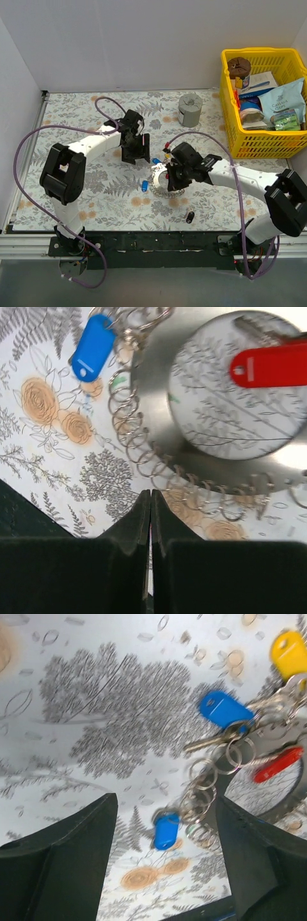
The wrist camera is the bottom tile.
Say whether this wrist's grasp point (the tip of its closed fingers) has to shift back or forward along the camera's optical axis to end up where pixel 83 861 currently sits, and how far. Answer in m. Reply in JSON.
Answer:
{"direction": "back", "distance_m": 0.054}

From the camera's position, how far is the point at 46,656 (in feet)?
0.437

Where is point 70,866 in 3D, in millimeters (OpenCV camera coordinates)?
(-27, 32, 82)

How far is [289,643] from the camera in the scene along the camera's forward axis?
15.9 cm

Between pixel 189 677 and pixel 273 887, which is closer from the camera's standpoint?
pixel 273 887

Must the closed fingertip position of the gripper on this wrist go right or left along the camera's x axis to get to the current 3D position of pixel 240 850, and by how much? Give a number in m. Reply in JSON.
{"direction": "right", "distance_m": 0.027}

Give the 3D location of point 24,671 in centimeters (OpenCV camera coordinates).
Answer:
(-6.7, -5.0, 13.5)

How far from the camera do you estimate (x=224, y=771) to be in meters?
0.210

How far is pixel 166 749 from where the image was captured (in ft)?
0.604

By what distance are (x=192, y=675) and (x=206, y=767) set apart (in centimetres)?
7.7

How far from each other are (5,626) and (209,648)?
0.355 ft

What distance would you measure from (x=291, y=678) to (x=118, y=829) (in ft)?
0.593

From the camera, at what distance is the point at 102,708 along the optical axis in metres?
0.156

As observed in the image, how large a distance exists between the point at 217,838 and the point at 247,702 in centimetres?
15.0

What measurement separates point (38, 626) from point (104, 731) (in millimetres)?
65

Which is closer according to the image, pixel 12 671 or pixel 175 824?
pixel 12 671

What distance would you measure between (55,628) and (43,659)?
1.7cm

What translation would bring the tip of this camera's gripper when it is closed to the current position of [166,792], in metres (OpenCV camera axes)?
(0.004, 0.002, 0.060)

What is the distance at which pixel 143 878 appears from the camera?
270 millimetres

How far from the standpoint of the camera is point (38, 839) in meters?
0.082

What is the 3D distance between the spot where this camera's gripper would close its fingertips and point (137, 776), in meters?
0.048

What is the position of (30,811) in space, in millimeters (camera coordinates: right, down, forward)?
(-89, 32, 185)

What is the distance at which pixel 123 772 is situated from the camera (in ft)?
0.611

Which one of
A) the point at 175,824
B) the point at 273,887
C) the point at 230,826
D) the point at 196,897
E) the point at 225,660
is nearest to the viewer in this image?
the point at 273,887

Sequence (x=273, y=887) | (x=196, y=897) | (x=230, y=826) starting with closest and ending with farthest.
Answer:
(x=273, y=887) → (x=230, y=826) → (x=196, y=897)

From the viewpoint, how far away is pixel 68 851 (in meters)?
0.081

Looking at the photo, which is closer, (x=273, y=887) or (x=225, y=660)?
(x=273, y=887)
